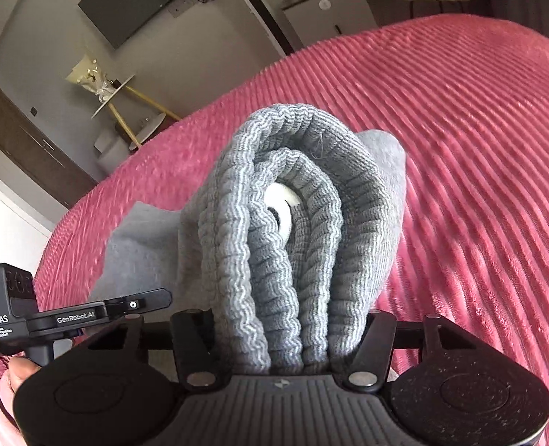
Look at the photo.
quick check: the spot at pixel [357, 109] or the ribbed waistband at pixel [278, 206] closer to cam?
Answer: the ribbed waistband at pixel [278, 206]
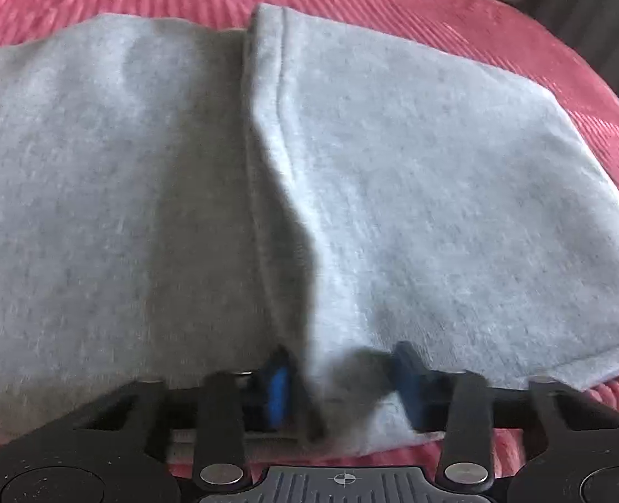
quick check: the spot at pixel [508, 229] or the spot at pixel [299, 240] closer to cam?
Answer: the spot at pixel [299, 240]
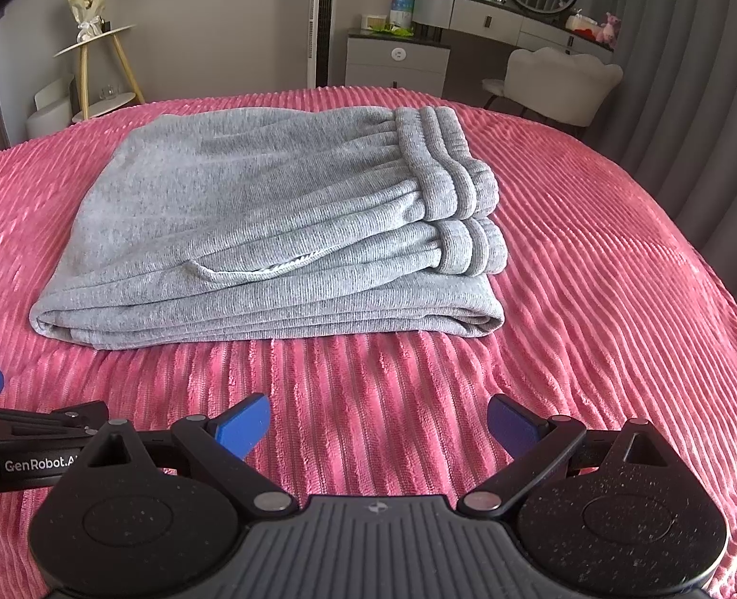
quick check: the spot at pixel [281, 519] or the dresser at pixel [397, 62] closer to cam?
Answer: the spot at pixel [281, 519]
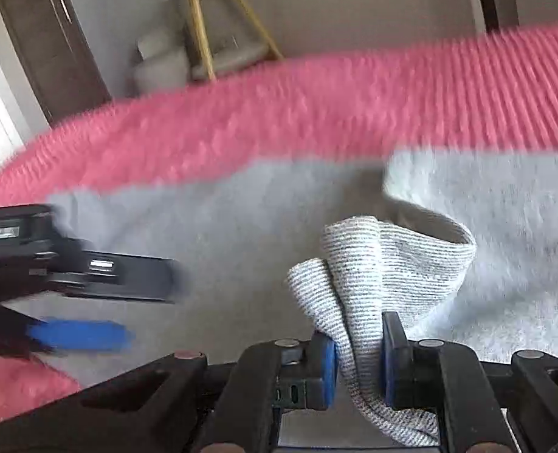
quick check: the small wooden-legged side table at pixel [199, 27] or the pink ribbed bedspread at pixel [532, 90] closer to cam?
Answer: the pink ribbed bedspread
